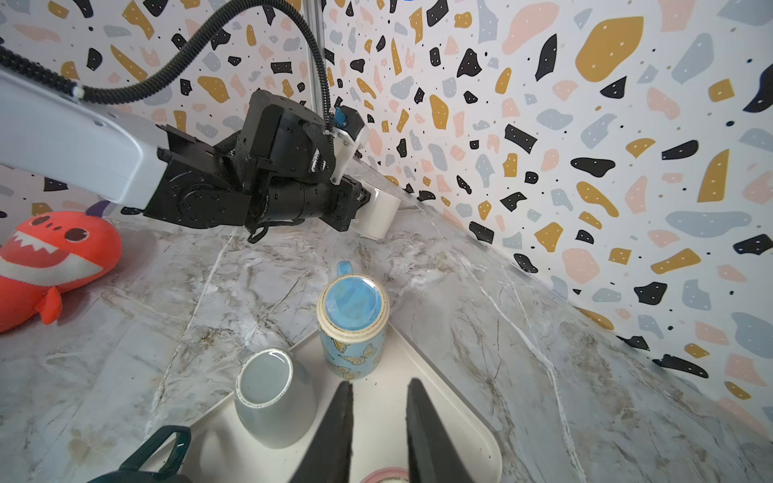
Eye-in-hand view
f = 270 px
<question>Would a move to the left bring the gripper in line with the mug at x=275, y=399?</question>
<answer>Yes.</answer>
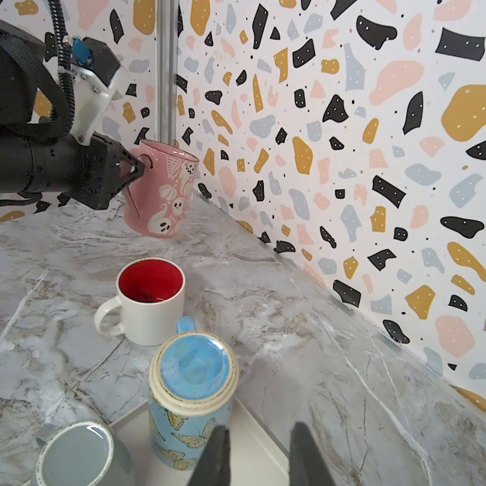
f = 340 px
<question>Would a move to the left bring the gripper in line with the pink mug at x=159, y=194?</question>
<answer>Yes.</answer>
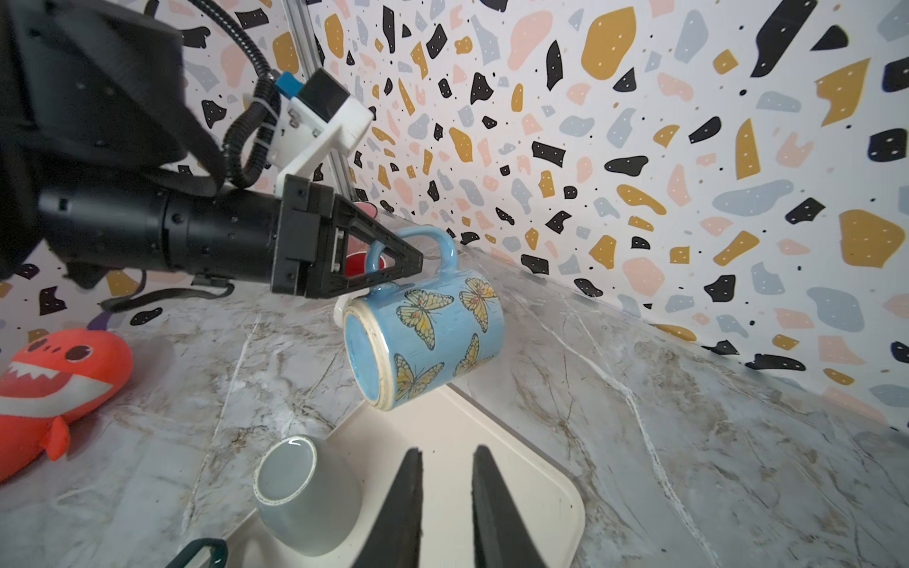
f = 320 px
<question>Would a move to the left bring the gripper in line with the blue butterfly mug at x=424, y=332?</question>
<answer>Yes.</answer>
